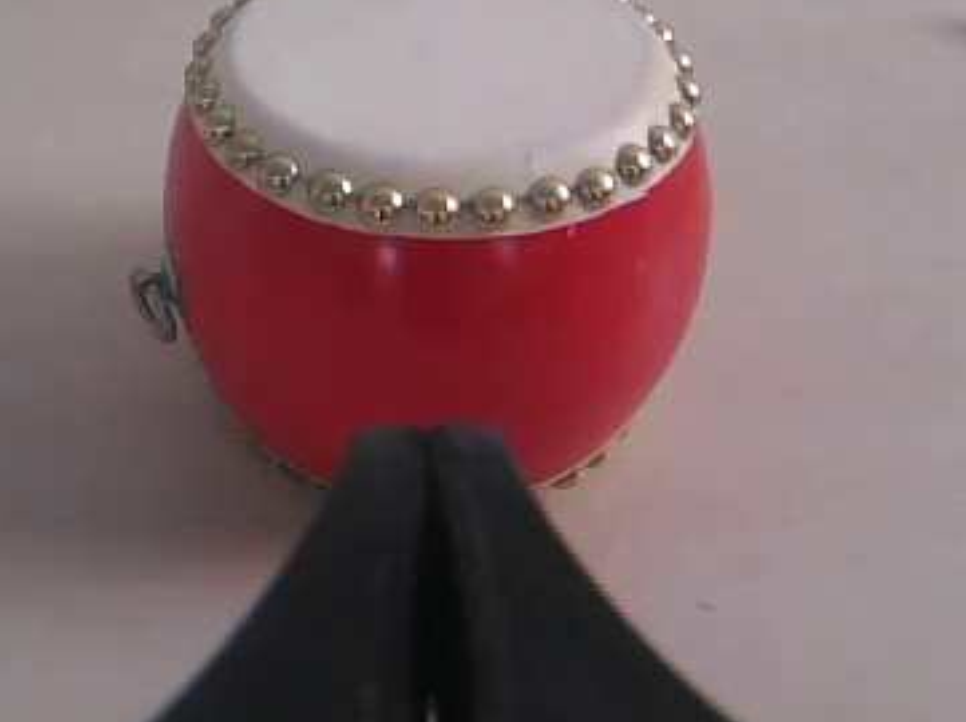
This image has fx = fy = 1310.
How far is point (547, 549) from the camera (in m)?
0.09
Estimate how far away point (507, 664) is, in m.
0.08
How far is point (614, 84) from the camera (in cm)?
30.3
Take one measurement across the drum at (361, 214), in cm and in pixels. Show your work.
Actual size ≈ 13.3 cm
Edge pixels: (165, 212), (711, 219)
Size in the image = sqrt((711 - 165)^2 + (219 - 212)^2) = 546 px
